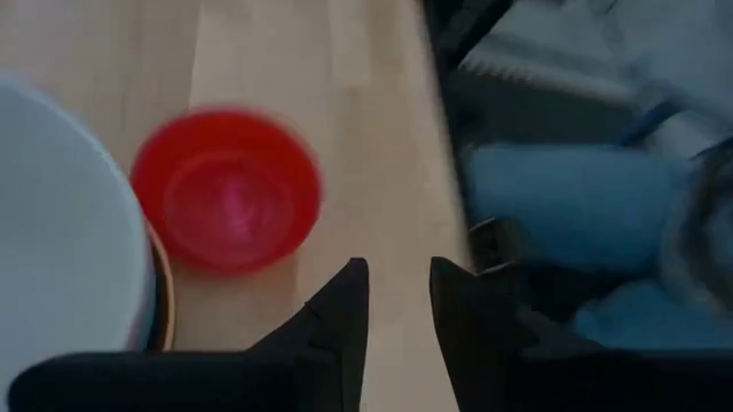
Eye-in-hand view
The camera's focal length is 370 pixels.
Advance the TCP 0.1 metres along its approach direction: would it remain short of the red bowl @ column 227, row 181? Answer yes or no. Answer: Yes.
tool tip to the white bowl @ column 77, row 279, in tool frame
Round it. Answer: About 0.11 metres to the left, 0.01 metres down and 0.01 metres forward.
How far across, left or right, is the red bowl @ column 227, row 181 from the jaws? Round it. Answer: For the red bowl @ column 227, row 181: 0.12 metres to the left.
